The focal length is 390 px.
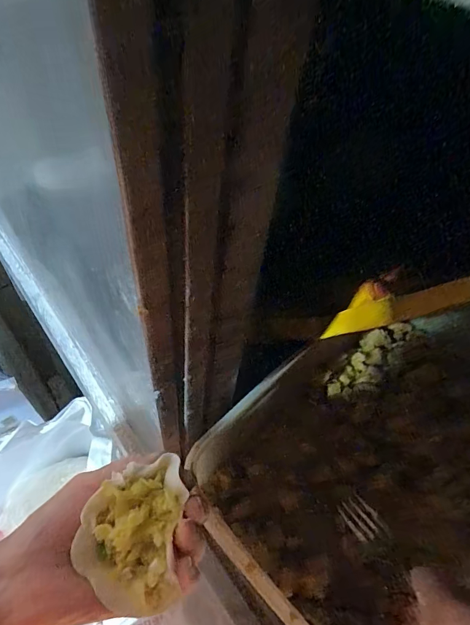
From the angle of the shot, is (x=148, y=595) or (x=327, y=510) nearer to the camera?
(x=148, y=595)

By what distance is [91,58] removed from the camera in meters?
0.40

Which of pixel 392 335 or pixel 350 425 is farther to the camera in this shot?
pixel 392 335

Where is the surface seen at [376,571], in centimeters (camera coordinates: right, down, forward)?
(11.4, 21.6, 30.7)

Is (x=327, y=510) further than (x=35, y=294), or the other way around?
(x=35, y=294)

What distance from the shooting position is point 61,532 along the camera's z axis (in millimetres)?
197

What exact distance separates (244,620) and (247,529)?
0.07 metres

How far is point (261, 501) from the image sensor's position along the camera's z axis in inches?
12.73

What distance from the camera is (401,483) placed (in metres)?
0.35

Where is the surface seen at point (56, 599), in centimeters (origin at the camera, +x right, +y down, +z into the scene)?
(-9.8, 16.0, 17.5)

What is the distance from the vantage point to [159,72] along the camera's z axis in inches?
4.65

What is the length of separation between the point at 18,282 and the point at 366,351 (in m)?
0.44

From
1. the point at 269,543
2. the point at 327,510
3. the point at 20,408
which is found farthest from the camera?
the point at 20,408

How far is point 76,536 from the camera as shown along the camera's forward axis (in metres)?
0.20

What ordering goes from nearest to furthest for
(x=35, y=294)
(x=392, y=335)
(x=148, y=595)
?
(x=148, y=595) → (x=392, y=335) → (x=35, y=294)

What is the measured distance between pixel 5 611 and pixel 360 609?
26.4cm

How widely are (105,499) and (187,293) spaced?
136 millimetres

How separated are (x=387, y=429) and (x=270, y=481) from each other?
0.402 ft

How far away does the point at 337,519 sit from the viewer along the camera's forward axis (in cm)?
32.3

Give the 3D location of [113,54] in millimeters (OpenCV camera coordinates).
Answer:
(-30, -57, 100)

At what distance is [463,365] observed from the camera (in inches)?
15.65

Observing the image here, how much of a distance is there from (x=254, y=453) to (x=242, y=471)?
0.02 m

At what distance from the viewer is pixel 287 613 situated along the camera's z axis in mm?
211
